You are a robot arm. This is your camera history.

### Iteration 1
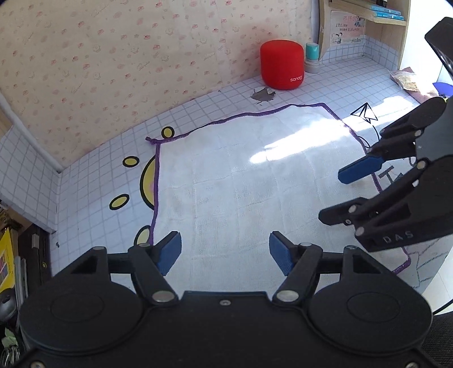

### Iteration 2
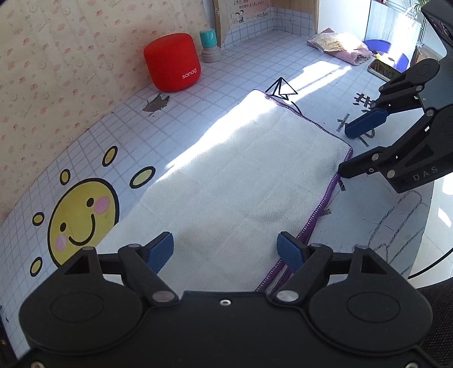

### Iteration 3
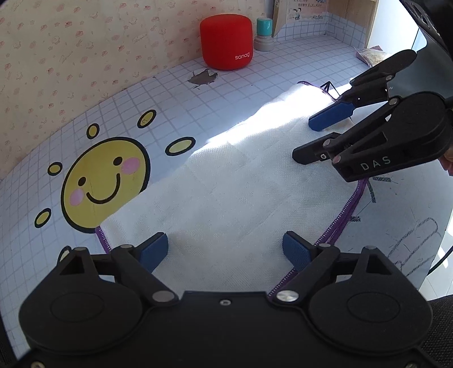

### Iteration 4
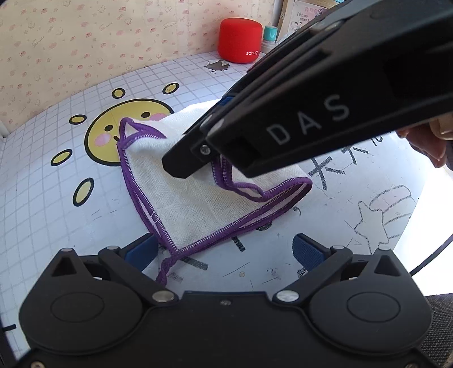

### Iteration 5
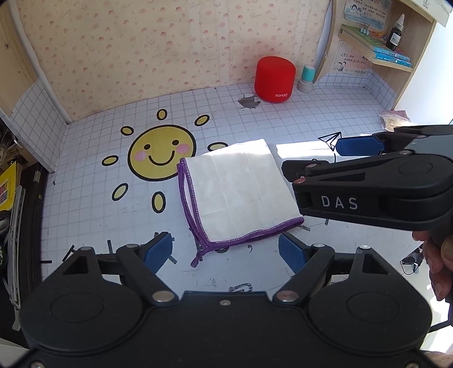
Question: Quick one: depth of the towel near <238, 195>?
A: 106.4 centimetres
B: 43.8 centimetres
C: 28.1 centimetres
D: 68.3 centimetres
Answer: C

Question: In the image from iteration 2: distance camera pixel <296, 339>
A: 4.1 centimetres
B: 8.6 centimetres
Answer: A

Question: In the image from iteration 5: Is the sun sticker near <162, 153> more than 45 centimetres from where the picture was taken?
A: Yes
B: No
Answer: B

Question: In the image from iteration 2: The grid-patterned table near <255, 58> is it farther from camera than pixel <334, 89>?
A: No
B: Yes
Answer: B

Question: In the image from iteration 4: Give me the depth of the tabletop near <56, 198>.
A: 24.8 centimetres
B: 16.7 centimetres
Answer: B

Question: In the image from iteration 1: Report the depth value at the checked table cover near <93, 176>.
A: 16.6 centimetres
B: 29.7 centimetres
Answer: B

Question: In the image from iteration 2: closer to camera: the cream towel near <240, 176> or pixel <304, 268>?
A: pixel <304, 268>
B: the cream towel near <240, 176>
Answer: A

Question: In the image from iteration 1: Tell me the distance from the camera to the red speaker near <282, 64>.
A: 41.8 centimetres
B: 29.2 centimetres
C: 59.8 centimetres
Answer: B

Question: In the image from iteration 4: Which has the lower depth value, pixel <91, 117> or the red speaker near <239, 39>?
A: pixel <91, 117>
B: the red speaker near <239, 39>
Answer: A

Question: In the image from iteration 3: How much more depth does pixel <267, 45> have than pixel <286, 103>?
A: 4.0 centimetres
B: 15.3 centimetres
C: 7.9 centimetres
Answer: C

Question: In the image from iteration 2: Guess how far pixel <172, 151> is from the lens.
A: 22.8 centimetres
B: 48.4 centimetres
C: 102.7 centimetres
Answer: A

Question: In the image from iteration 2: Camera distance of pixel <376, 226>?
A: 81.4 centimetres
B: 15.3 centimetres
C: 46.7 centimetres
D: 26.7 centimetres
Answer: B

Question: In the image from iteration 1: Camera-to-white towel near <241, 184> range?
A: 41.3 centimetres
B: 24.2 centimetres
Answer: B

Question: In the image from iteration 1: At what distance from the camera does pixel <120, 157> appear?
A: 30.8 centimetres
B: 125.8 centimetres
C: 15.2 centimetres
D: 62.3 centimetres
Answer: A

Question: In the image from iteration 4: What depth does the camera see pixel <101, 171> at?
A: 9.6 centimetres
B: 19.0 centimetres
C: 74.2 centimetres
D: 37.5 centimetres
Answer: B

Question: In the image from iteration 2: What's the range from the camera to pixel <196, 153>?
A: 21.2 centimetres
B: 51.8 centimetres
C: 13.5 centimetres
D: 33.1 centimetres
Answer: A

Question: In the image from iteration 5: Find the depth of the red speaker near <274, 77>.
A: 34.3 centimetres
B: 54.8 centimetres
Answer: A

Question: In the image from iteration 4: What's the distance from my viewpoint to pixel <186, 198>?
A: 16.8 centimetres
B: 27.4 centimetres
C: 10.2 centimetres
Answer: A

